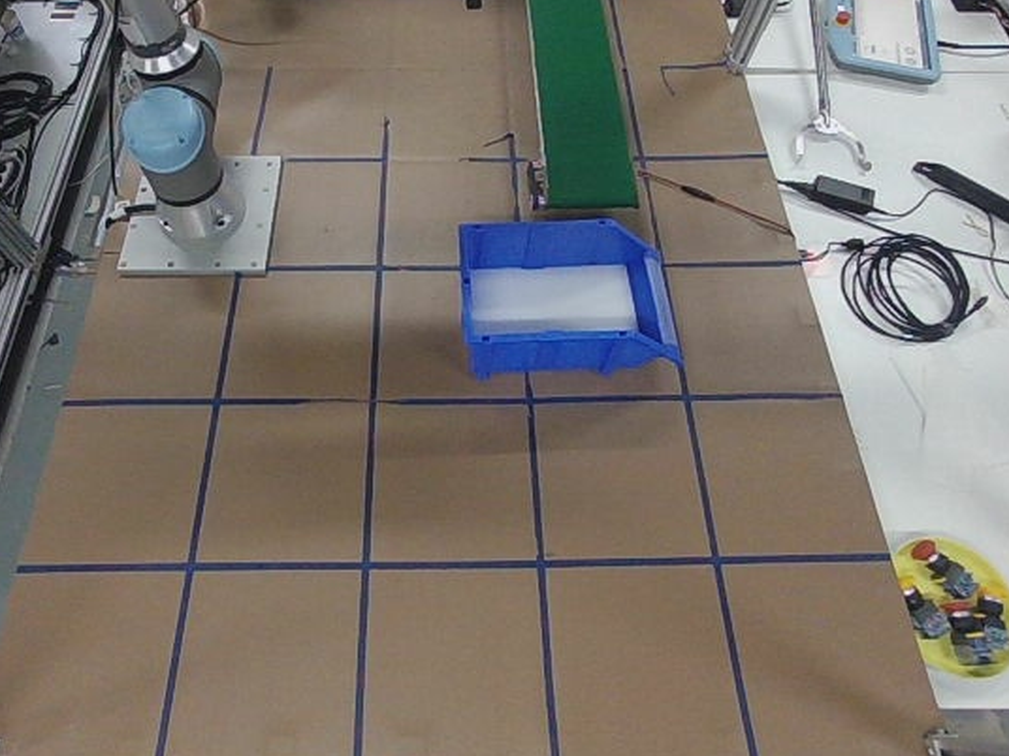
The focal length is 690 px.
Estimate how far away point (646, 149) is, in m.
1.30
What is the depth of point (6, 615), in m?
0.91
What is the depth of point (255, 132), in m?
1.33
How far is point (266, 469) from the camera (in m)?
1.01
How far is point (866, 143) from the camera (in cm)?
140.3
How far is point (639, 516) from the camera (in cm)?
97.5
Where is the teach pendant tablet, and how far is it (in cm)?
(885, 31), 152.6 cm
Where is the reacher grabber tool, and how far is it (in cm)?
(823, 123), 142.0 cm
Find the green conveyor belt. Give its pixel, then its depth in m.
(584, 132), 1.236 m
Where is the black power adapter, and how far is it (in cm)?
(855, 196), 131.2 cm
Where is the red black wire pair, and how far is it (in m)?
(693, 192), 1.254 m
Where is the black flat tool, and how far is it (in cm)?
(996, 204), 131.9 cm
